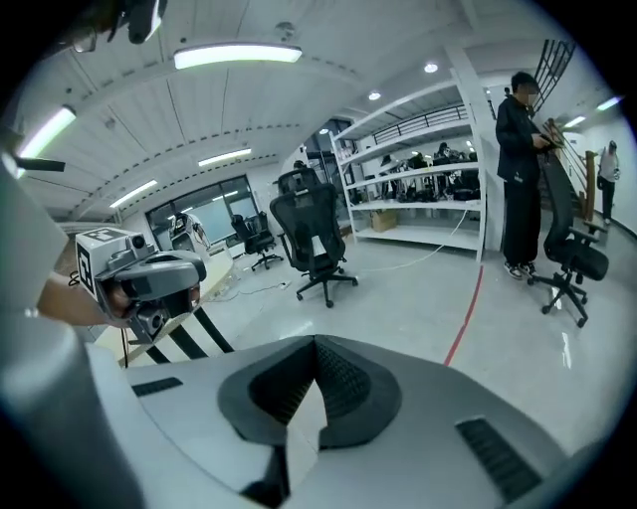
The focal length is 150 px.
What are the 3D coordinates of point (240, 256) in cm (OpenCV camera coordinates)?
(-255.6, -15.6, 493.4)

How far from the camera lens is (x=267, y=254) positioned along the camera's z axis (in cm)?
400.4

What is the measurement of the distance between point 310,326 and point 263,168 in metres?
5.71

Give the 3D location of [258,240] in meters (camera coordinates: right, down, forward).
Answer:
(-1.119, -0.432, 2.913)

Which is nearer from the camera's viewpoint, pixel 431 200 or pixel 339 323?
pixel 339 323

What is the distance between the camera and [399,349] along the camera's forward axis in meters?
0.81

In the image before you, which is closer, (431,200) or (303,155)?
(431,200)

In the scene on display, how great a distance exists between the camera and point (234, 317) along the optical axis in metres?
1.68

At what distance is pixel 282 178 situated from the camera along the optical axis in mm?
1038

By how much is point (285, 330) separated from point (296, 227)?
92.8cm

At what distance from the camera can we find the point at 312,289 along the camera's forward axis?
1.80m

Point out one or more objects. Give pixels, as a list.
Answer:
- person [520, 179]

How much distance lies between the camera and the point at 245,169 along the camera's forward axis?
4547 mm

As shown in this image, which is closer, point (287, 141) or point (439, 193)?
point (439, 193)

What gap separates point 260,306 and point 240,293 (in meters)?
0.71

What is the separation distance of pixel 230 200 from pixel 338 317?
5381mm

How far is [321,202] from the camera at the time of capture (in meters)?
1.14

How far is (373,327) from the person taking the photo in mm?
1049
